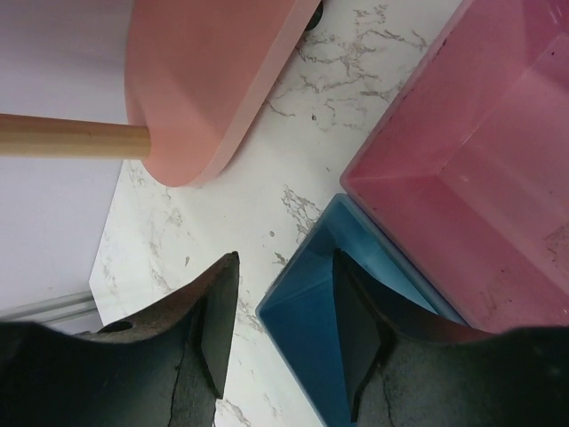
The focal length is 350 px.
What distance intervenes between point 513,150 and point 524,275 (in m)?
0.049

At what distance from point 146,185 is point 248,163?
7.02 inches

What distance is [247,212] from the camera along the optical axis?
0.867 ft

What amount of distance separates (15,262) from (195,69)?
388 millimetres

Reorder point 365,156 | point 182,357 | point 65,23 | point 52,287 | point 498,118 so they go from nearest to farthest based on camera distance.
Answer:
point 182,357, point 365,156, point 498,118, point 65,23, point 52,287

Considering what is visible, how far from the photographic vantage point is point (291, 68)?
0.220 m

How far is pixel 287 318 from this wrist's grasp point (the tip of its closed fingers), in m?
0.027

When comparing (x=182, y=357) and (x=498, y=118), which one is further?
(x=498, y=118)

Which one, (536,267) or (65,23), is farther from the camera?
(65,23)

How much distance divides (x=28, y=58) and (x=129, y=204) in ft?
0.582

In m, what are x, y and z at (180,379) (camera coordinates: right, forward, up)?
(-0.022, 0.069, -0.033)

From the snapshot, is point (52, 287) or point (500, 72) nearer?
point (500, 72)

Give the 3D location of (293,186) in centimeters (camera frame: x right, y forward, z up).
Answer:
(0.3, 22.8, 1.9)

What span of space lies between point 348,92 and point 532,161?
9.7cm

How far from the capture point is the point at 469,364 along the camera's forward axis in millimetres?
42

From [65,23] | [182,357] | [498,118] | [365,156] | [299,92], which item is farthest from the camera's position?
[65,23]

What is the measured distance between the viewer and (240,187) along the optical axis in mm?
267

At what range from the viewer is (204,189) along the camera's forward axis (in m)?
0.302

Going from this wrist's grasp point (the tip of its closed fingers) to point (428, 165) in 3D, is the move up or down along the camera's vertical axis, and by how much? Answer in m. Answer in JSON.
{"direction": "up", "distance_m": 0.040}

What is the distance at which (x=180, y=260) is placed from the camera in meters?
0.344

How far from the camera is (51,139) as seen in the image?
0.247 meters

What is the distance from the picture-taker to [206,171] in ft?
0.821

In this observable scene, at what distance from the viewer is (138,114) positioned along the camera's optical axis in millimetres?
315

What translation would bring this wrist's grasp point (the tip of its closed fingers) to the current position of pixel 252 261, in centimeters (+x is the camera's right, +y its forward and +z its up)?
(-2.6, 11.5, -1.7)

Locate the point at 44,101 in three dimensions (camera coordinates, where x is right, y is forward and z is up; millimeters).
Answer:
(-229, 322, 106)

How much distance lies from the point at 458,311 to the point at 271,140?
0.559 feet

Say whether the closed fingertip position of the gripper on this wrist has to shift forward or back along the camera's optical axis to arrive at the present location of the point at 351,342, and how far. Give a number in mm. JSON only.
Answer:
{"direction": "back", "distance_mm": 45}
